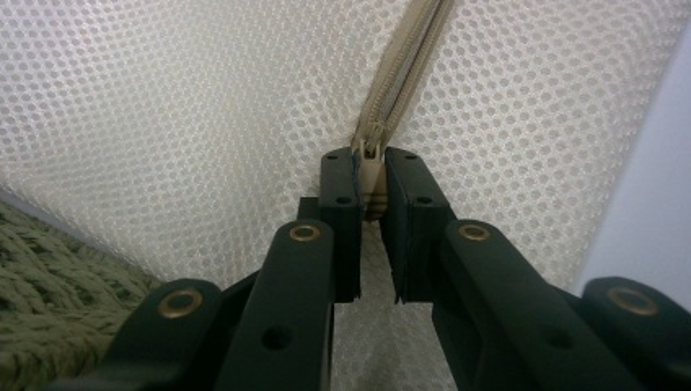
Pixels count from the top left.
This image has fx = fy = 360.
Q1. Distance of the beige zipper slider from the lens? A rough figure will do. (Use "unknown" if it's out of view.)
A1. 0.11 m

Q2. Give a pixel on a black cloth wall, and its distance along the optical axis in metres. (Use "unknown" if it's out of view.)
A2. unknown

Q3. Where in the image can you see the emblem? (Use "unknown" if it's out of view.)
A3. unknown

